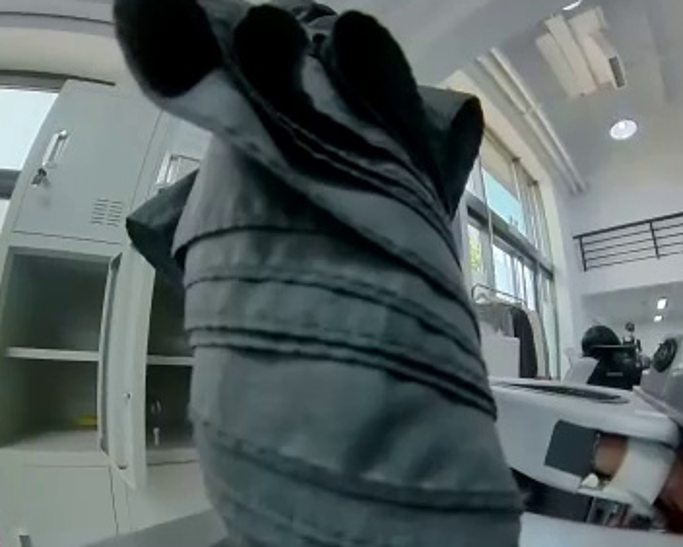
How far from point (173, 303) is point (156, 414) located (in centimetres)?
38.7

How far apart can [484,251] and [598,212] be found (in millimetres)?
3946

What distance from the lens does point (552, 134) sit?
4157mm

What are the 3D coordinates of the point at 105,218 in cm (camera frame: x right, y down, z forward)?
(-52.8, -14.9, 58.2)

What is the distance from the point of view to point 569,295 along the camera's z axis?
411.9 cm

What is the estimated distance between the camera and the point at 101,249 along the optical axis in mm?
562

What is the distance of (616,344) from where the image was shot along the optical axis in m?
1.081

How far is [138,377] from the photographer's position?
36.7 cm

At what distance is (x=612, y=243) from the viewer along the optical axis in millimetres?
4298

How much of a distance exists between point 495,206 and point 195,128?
3.685m

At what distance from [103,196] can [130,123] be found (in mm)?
223

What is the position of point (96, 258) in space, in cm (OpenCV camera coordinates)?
(-54.3, -5.9, 56.2)

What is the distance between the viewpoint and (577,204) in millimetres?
5139

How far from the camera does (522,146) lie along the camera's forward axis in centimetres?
437.6

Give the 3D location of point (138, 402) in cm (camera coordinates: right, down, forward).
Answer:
(-30.4, 17.4, 35.6)

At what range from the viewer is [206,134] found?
0.774 metres

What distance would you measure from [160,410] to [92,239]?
58.8 centimetres
